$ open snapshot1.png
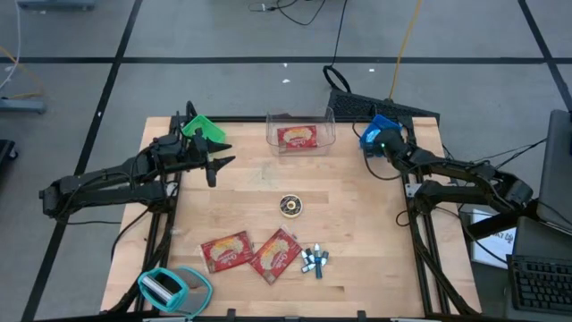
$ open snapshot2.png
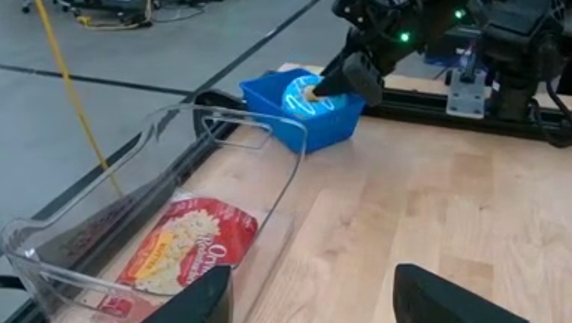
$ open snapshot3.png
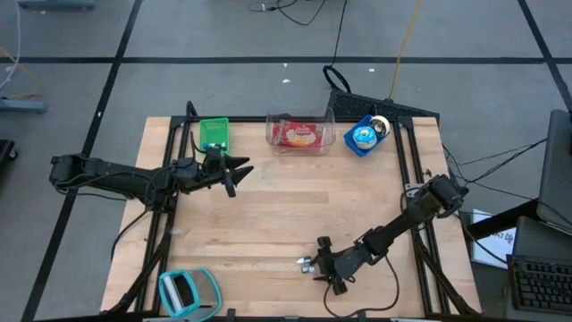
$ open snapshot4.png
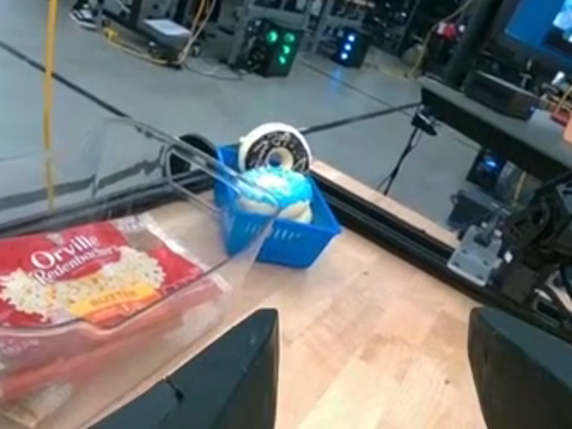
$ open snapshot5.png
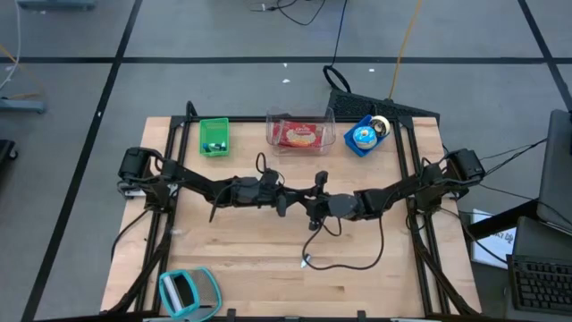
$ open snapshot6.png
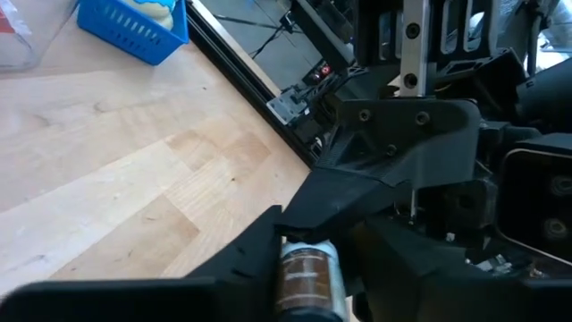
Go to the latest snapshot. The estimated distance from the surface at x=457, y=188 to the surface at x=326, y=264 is 8 cm.
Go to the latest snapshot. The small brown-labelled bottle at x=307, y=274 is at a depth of 7 cm.
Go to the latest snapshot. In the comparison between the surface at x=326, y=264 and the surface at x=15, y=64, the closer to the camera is the surface at x=326, y=264.
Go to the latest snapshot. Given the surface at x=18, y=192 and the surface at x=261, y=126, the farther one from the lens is the surface at x=261, y=126.
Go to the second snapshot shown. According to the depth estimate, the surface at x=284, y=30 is 394 cm from the camera.
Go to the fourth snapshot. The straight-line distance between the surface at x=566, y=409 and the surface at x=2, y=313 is 32 cm.
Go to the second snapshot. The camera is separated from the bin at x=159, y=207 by 52 cm.
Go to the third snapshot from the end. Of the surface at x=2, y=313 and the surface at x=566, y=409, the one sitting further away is the surface at x=2, y=313.
